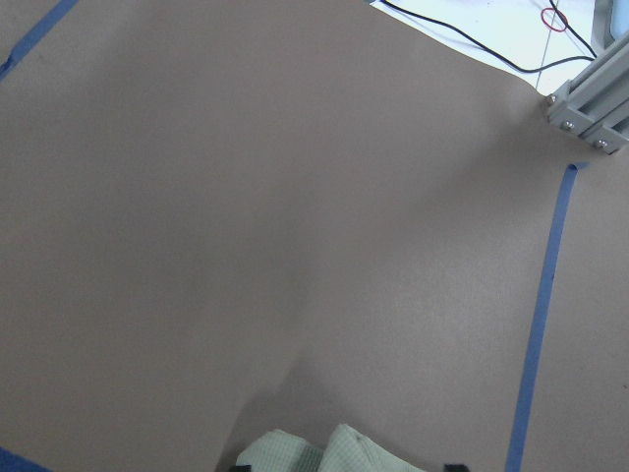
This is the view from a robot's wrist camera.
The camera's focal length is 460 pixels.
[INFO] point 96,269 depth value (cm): 26.4
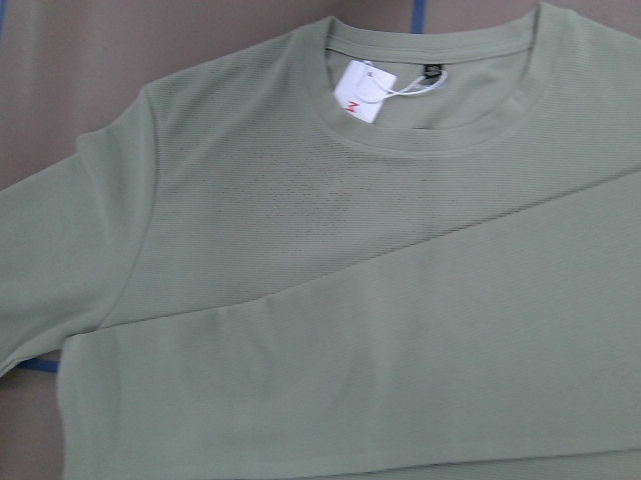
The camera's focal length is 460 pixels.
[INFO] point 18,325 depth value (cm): 39.9
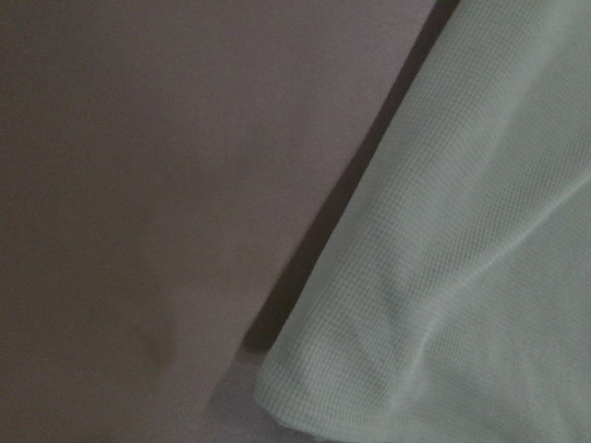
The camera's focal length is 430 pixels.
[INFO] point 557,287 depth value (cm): 21.6
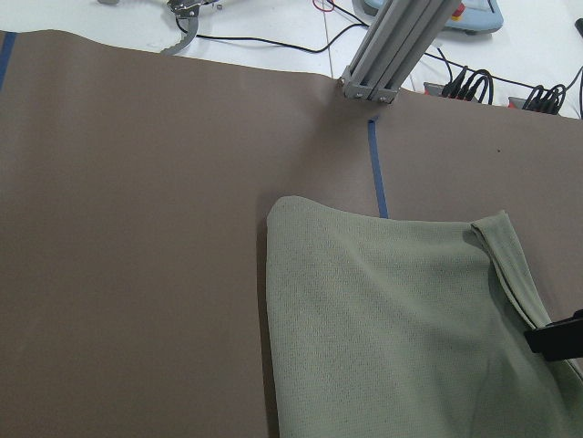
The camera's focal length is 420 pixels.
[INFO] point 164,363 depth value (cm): 34.8
